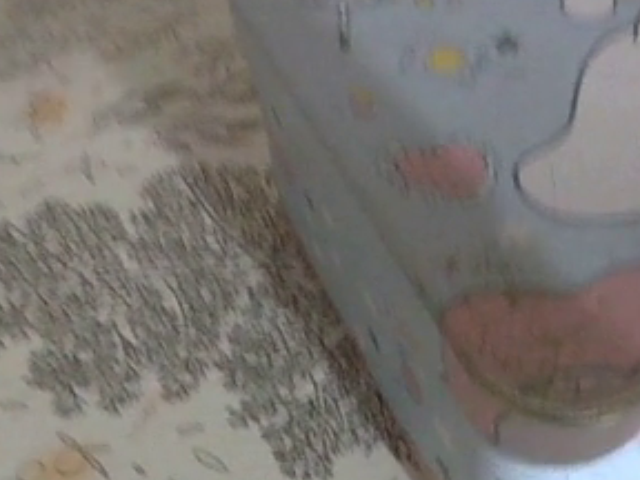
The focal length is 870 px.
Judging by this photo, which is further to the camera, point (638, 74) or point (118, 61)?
point (118, 61)

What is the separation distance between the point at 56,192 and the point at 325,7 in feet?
0.390

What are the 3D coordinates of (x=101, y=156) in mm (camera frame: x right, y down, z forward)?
(-68, -26, 266)

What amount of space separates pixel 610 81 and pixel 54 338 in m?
0.149

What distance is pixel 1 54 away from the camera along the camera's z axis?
0.306m

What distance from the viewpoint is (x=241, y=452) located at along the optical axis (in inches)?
7.84

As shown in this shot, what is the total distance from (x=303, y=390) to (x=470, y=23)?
93 mm

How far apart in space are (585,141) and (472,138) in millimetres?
19

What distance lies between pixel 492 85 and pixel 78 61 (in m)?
0.186

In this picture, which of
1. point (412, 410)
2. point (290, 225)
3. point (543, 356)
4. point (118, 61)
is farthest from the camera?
point (118, 61)

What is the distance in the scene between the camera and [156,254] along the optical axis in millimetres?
239

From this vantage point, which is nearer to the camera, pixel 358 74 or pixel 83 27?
pixel 358 74

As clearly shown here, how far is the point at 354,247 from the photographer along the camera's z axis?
0.550 ft

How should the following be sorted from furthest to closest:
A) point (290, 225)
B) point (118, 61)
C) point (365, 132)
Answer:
point (118, 61)
point (290, 225)
point (365, 132)

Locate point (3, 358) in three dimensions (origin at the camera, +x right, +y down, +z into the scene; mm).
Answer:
(-82, 31, 221)

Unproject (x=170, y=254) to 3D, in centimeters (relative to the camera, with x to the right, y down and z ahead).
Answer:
(-4.2, 0.4, 23.8)

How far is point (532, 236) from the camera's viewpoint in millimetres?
138

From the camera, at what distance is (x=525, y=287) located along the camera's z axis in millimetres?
132

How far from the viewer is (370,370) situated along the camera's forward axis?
0.209m

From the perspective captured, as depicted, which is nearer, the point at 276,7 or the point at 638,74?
the point at 638,74

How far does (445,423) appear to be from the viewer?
0.491 ft

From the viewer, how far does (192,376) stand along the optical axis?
0.213m

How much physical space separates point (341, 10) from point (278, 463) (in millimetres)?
100
